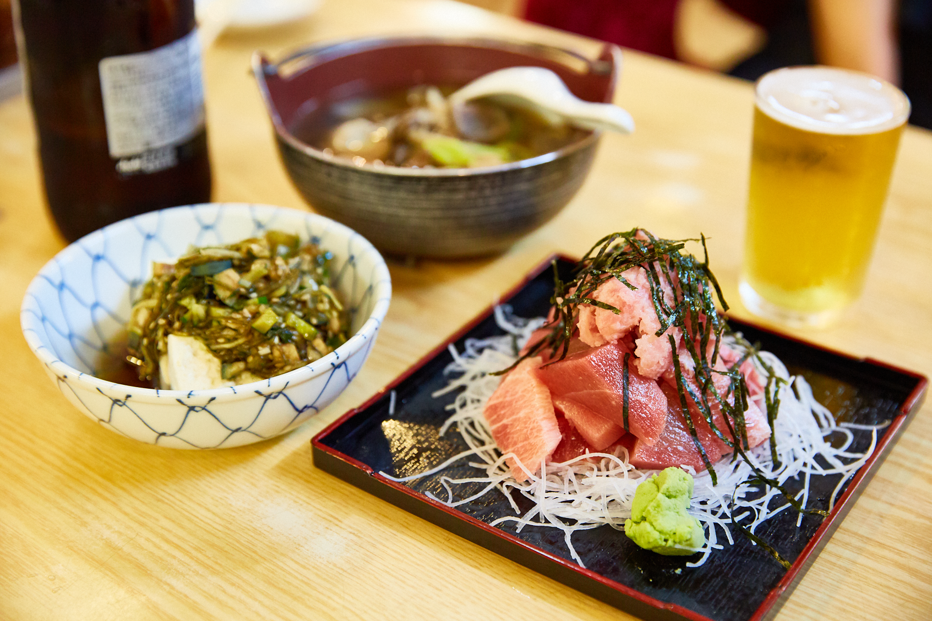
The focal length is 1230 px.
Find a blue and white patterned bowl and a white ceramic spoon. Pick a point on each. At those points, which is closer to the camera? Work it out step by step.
Blue and white patterned bowl: at (115, 282), depth: about 50.7 cm
White ceramic spoon: at (546, 97), depth: about 56.9 cm
Depths: 50.7 < 56.9
Answer: blue and white patterned bowl
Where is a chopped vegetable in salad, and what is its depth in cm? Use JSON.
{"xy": [235, 313], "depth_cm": 47.3}
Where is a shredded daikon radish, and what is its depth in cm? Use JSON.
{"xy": [617, 478], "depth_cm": 44.3}
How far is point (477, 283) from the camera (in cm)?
57.4
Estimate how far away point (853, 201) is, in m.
0.51
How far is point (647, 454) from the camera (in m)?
0.44
